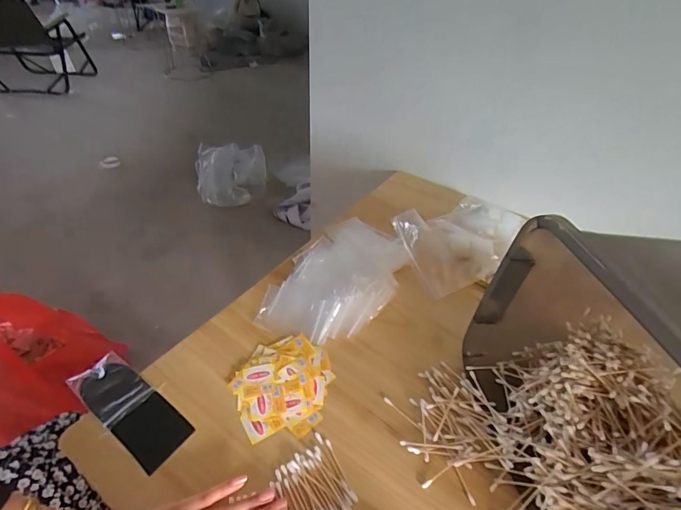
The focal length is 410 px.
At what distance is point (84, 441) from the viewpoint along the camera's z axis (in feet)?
1.53

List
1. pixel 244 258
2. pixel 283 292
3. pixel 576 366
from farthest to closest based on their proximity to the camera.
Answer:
pixel 244 258
pixel 283 292
pixel 576 366

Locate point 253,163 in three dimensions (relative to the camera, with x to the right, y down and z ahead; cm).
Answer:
(-36.1, -38.1, 169.5)

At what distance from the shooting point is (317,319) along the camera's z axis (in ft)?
1.91

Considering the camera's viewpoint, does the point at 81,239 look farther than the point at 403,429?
Yes

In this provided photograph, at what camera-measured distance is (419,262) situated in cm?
67.7

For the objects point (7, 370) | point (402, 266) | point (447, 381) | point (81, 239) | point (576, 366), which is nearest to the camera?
point (576, 366)

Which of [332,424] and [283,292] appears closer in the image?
[332,424]

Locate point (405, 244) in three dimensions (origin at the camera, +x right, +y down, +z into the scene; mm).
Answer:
(109, -18, 684)

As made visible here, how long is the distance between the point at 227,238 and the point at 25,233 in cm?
84.0

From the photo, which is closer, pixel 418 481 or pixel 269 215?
pixel 418 481

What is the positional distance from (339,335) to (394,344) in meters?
0.08

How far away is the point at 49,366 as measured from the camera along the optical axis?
2.765 feet

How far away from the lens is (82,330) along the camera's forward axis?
94.1 centimetres

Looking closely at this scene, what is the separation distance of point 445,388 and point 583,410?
150 millimetres

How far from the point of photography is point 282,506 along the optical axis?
0.41m

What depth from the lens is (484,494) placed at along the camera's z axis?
0.43 meters

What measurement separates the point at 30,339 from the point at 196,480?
676 mm

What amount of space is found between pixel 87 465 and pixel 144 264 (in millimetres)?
1136

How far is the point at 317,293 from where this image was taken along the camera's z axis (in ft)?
1.97

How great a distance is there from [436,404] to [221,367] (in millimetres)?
281

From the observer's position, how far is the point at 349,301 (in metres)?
0.59

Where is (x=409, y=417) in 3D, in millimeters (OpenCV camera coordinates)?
(83, 196, 494)
